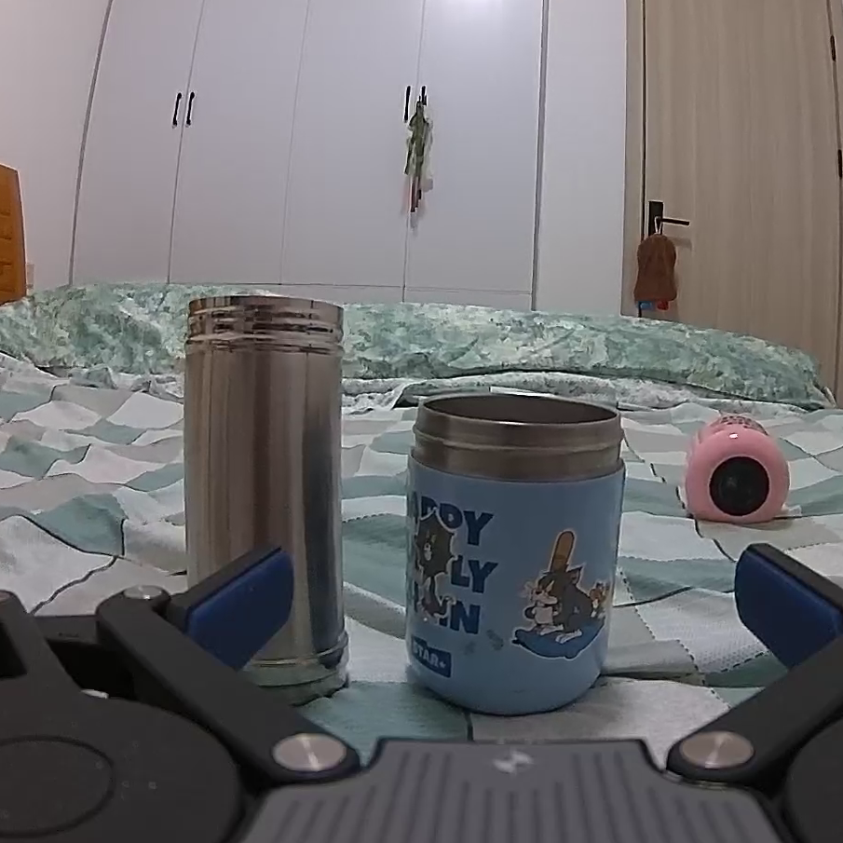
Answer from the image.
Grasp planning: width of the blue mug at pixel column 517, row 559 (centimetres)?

7.6 centimetres

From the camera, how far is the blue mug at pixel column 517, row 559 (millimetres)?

226 millimetres

